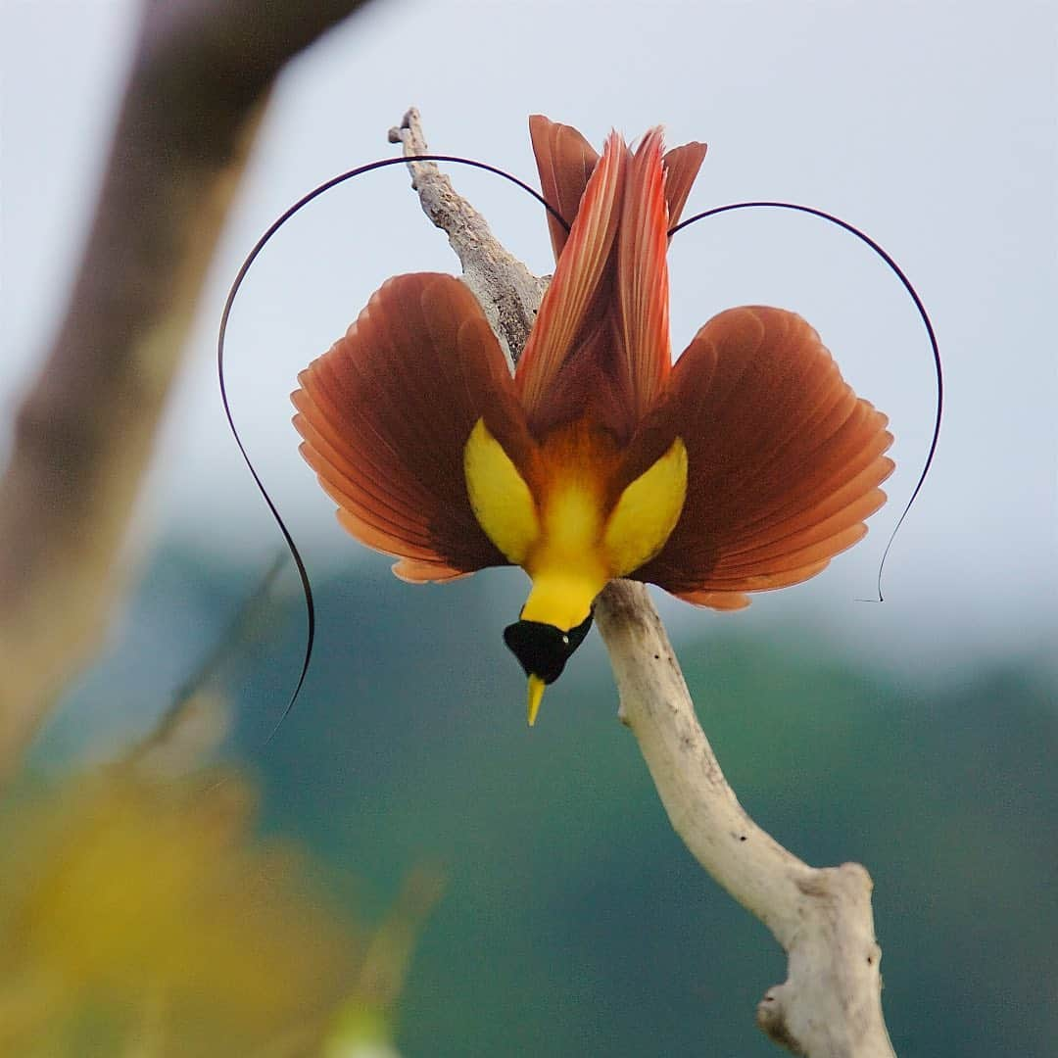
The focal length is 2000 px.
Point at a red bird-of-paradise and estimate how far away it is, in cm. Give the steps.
Location: (593, 421)
Edge pixels: (292, 396), (885, 447)
Size in pixels = sqrt((885 - 292)**2 + (447 - 396)**2) = 595 px
True size ~ 28.0 cm
Depth = focal length * true size / size in pixels = 2000 * 28.0 / 595 = 94.1 cm
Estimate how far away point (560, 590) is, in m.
0.92
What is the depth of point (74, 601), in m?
0.62
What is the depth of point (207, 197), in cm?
62.1
